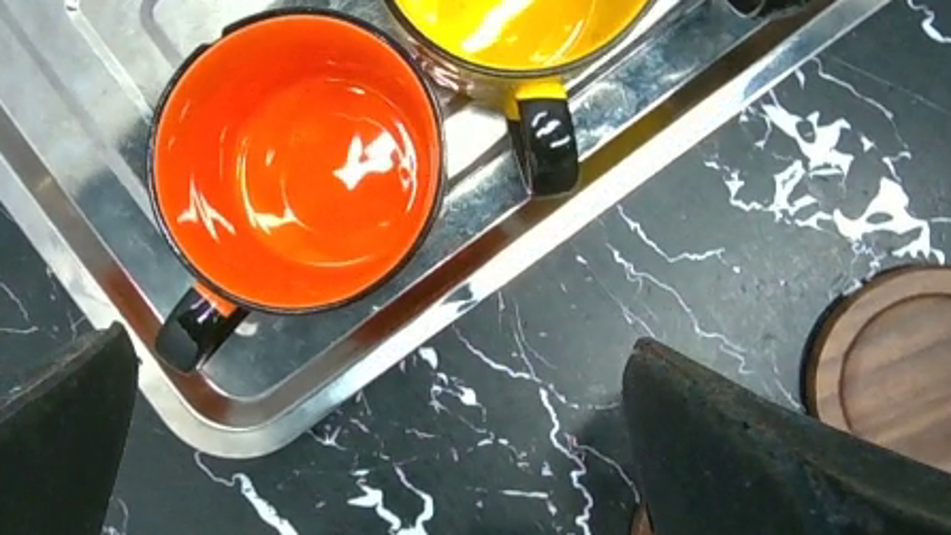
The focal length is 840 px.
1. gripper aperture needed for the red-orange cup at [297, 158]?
Around 8.4 cm.
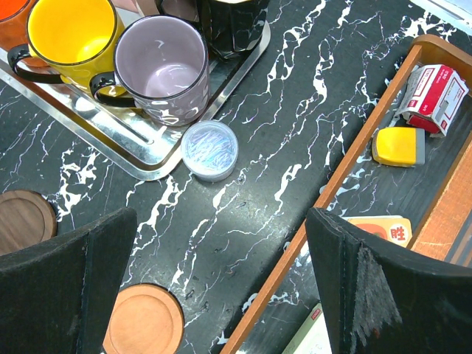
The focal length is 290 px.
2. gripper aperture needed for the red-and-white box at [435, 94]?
Around 6.3 cm.
